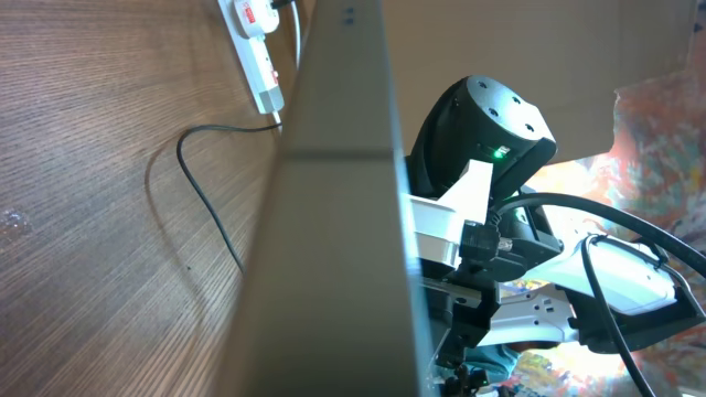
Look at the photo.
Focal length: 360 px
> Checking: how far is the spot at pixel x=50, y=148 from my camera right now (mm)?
220 mm
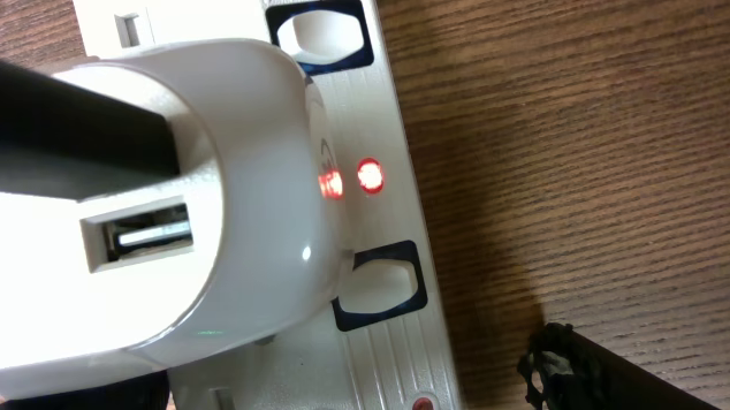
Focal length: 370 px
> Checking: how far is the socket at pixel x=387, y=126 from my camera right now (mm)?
82 mm
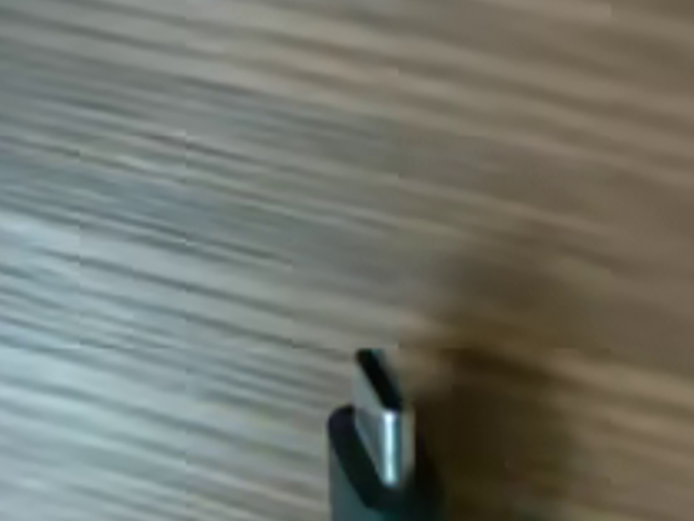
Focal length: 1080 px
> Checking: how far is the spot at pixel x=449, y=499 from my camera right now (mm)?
88 mm
